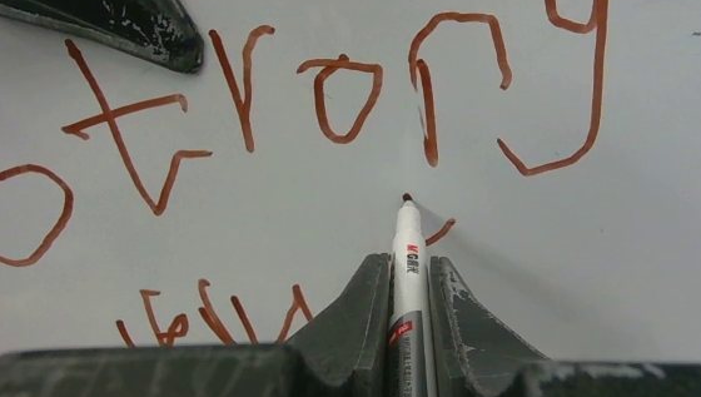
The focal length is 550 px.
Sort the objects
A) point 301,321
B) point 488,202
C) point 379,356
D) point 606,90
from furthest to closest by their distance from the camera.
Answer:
1. point 301,321
2. point 488,202
3. point 606,90
4. point 379,356

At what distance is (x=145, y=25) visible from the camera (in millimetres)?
159

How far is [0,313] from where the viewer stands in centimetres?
22.3

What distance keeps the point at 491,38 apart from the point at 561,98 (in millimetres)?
29

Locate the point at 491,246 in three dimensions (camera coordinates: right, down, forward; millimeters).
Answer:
(49, 16, 185)

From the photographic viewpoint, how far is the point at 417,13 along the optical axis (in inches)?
6.07

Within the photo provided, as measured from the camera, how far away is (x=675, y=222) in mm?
172

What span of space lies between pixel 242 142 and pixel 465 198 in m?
0.075

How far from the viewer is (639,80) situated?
0.154m

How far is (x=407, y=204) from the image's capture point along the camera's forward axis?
6.76 inches

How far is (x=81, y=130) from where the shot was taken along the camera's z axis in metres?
0.184

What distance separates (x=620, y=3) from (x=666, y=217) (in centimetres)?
7.4

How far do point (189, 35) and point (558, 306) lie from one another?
153mm

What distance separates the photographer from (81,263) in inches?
8.21

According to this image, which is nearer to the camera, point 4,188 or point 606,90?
point 606,90

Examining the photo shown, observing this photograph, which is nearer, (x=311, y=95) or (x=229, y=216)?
(x=311, y=95)

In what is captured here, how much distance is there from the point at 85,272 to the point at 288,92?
10.5 centimetres

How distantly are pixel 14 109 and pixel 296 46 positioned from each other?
0.093 m

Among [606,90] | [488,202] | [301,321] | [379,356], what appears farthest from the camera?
[301,321]

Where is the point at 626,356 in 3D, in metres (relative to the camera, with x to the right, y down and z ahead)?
(0.105, 0.060, 0.197)

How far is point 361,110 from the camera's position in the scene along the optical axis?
169 mm

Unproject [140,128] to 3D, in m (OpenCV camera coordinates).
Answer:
(-0.066, -0.022, 0.181)

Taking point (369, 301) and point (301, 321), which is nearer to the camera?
point (369, 301)
